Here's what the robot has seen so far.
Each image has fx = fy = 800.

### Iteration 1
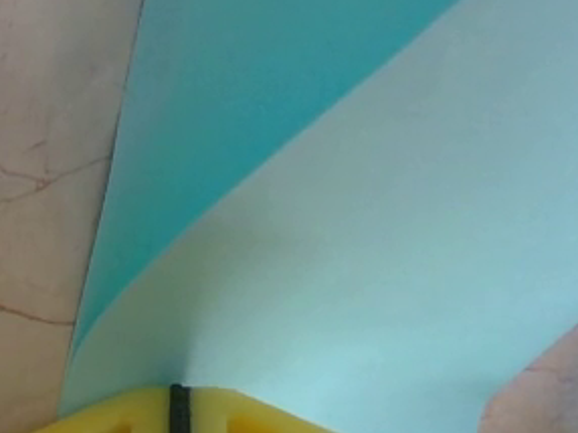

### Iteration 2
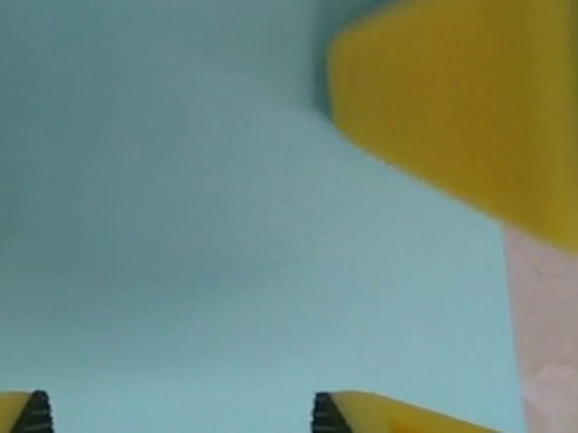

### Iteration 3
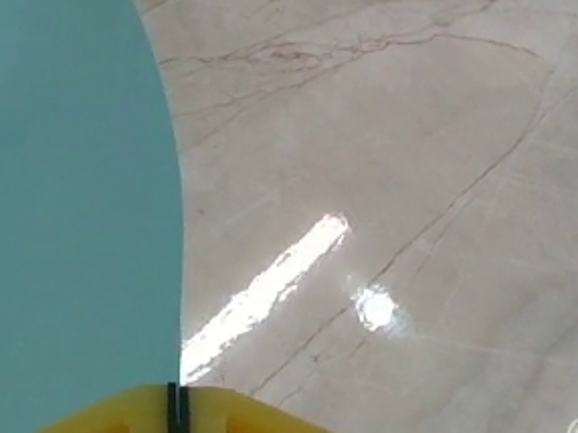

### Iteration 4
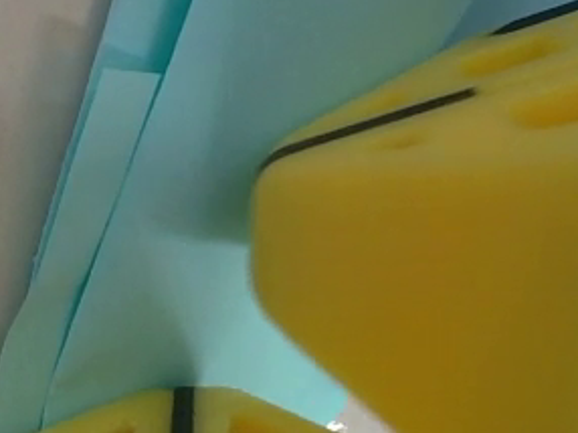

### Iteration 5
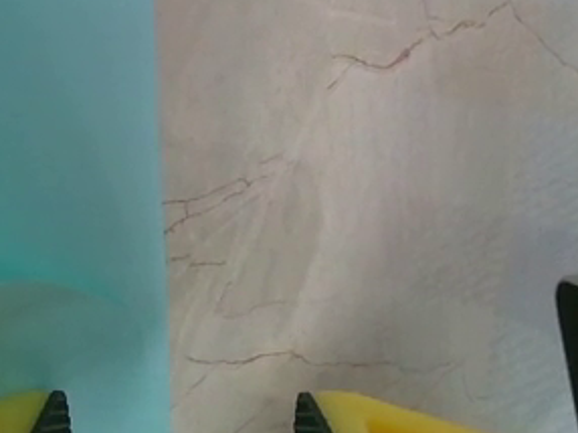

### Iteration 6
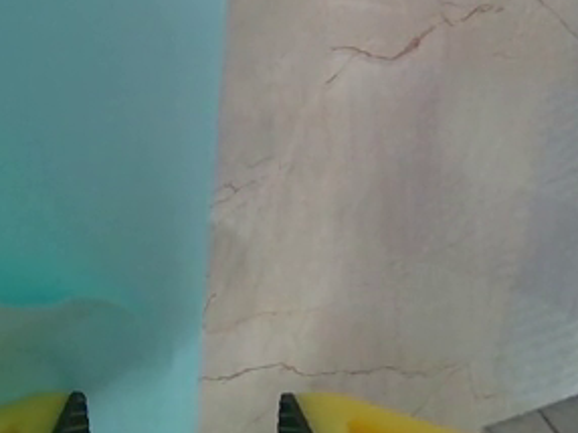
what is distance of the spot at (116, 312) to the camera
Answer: approximately 96 millimeters
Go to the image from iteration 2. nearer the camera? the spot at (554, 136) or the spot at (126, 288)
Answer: the spot at (554, 136)
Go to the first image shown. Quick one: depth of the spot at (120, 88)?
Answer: approximately 74 millimeters
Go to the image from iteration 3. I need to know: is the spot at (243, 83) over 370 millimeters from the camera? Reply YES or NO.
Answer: NO
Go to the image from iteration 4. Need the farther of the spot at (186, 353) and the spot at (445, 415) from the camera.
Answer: the spot at (186, 353)
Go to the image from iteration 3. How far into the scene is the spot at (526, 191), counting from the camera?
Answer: approximately 200 millimeters
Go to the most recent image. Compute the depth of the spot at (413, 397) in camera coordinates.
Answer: approximately 176 millimeters
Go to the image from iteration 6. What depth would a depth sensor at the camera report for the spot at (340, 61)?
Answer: approximately 120 millimeters
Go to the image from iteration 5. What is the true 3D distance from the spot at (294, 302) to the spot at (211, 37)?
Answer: approximately 51 millimeters
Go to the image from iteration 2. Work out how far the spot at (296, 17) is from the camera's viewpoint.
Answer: approximately 153 millimeters
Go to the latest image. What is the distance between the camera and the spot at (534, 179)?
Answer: approximately 199 millimeters
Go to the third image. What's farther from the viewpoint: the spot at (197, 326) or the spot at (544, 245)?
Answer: the spot at (544, 245)
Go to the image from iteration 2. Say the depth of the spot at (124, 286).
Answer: approximately 138 millimeters
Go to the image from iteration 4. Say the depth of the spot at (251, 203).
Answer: approximately 80 millimeters
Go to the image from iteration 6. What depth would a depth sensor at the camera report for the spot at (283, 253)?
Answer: approximately 123 millimeters
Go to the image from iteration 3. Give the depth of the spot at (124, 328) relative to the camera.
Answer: approximately 155 millimeters
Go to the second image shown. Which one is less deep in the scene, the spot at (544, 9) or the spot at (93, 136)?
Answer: the spot at (544, 9)
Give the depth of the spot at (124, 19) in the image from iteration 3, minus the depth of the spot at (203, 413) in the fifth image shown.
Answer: 26 millimeters
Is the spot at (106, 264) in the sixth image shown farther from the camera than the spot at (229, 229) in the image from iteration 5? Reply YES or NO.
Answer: NO
